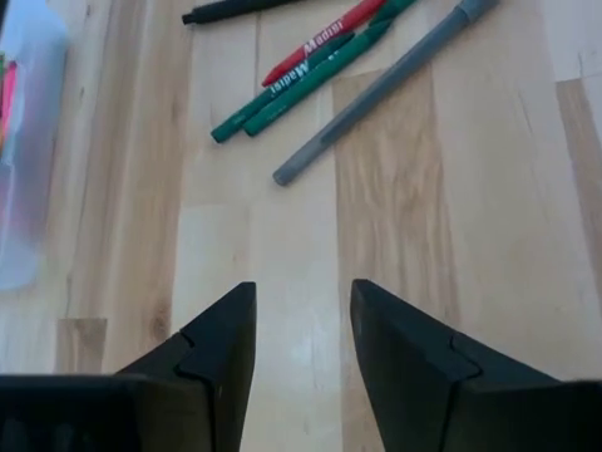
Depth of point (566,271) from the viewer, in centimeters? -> 15.0
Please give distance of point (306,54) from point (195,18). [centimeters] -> 8.7
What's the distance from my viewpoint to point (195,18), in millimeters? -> 245
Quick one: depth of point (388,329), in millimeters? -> 81
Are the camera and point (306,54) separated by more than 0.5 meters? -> No.
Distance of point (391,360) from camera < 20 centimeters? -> Yes.
